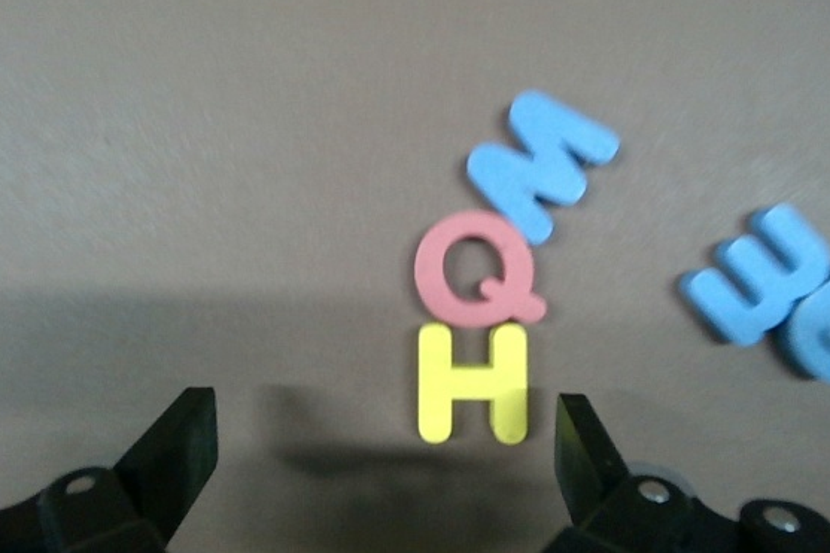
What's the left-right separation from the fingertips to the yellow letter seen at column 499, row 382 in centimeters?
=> 3.1 centimetres right
